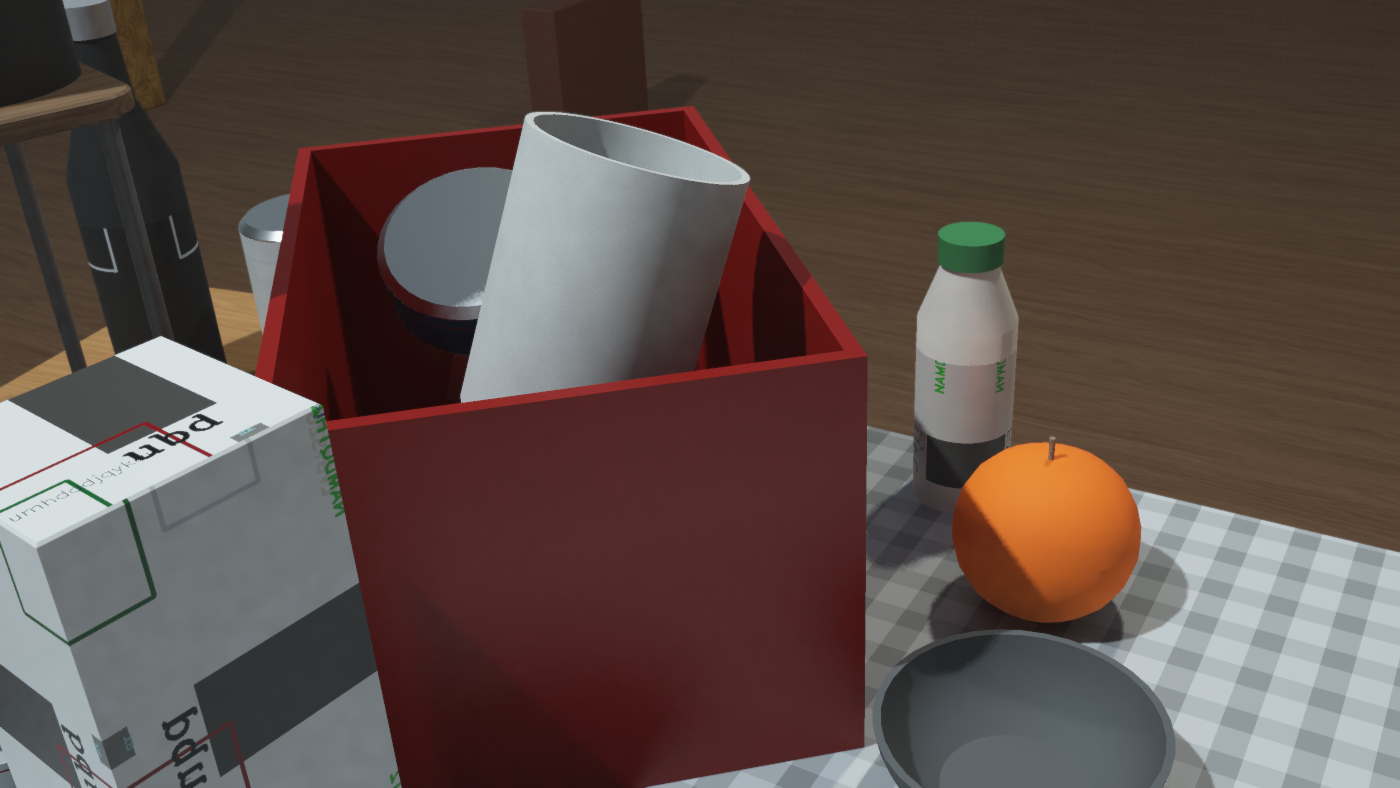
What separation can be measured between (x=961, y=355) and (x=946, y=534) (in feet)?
0.291

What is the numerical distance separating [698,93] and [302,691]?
11.106 feet

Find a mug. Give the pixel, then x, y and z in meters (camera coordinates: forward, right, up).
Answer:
(602, 258), at (0.465, -0.033, 0.046)

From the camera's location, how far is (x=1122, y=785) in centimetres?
49.3

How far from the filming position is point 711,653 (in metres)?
0.496

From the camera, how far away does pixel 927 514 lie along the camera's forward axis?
0.672 m

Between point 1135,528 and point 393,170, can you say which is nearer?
point 1135,528

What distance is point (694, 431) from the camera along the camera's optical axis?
452 millimetres

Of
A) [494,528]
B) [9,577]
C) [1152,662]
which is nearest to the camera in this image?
[9,577]

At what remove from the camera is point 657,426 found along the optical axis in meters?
0.448

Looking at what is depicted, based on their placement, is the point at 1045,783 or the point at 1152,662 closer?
the point at 1045,783

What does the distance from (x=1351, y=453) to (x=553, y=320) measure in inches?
68.02

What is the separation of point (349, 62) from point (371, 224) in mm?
3642

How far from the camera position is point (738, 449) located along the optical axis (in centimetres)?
45.9

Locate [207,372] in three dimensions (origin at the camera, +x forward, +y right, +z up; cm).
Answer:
(36.7, -13.1, 0.6)

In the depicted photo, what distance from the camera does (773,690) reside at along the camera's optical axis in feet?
1.673

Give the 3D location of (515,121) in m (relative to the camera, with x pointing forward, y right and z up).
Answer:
(3.498, -0.470, 0.694)

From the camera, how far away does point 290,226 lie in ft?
1.922
